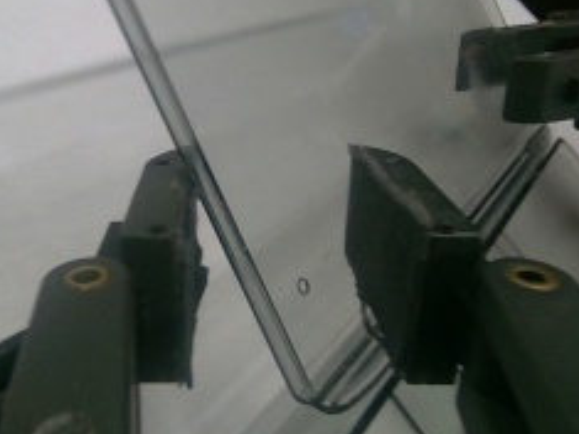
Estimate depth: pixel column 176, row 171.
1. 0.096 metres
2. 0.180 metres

1

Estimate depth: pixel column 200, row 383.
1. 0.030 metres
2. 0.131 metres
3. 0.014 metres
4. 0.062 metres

2

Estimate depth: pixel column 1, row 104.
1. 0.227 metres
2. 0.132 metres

2

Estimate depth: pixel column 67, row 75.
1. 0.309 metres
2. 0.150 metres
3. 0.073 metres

2

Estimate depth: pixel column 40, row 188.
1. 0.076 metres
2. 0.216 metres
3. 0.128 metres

3

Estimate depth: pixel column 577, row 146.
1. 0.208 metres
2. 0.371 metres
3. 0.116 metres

2

